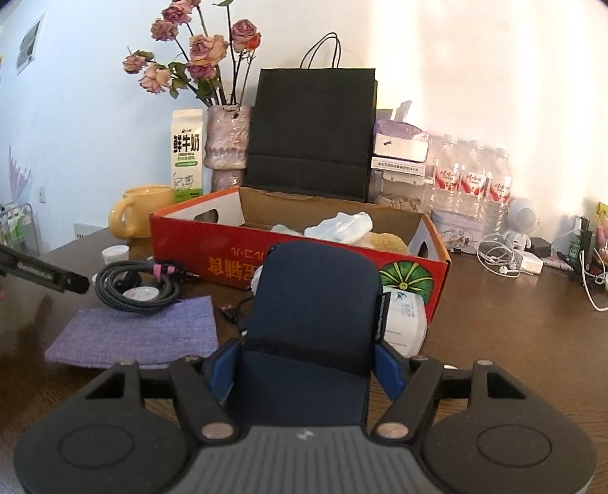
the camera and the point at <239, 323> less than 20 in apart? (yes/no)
yes

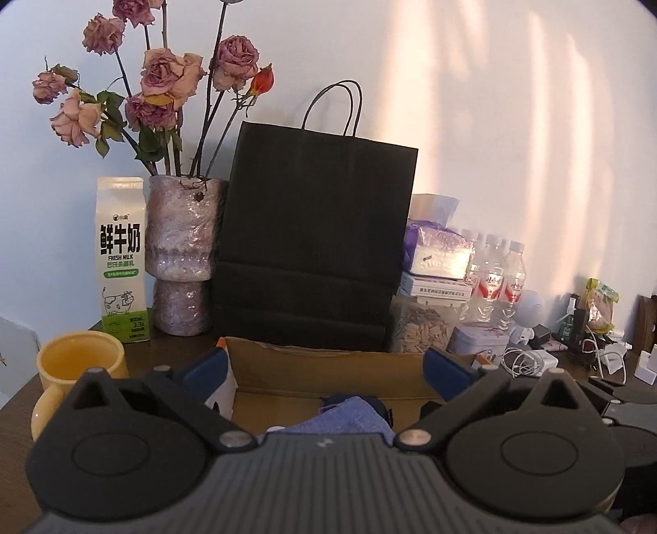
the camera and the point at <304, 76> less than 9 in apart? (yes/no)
no

